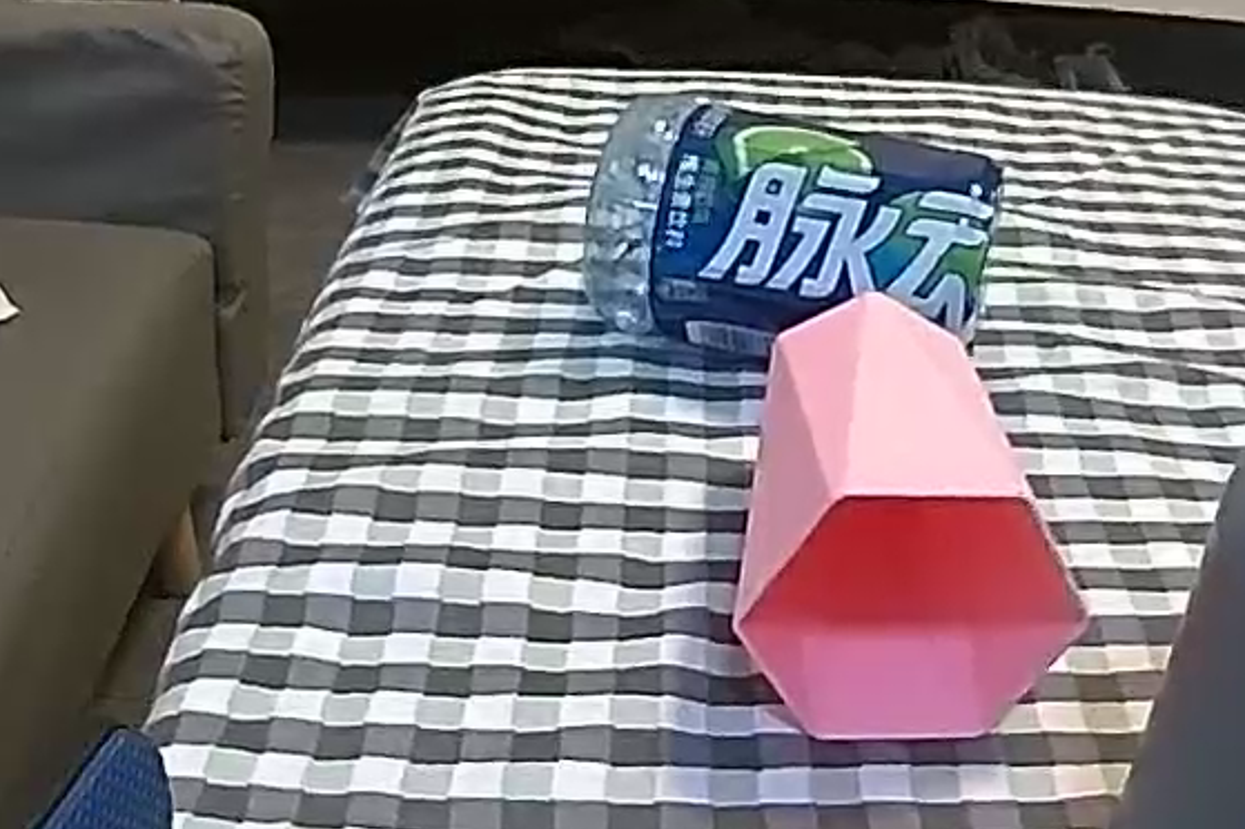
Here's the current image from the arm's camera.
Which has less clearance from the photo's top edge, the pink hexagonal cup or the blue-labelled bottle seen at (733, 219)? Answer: the blue-labelled bottle
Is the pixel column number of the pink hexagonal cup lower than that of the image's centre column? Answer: no
